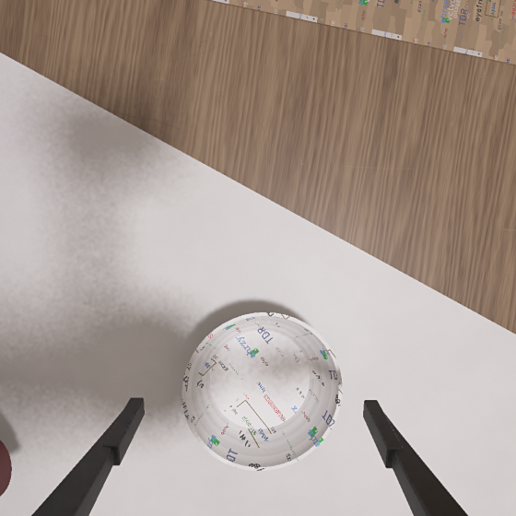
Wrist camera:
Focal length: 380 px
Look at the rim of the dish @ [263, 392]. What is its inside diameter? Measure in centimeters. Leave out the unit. 7.7
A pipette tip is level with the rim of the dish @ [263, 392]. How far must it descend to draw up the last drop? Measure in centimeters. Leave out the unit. 1.7
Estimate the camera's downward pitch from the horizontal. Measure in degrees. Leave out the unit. 84
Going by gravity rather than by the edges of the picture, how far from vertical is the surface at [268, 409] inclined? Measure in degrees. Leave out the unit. 90
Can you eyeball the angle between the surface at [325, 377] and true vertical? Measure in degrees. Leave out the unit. 35
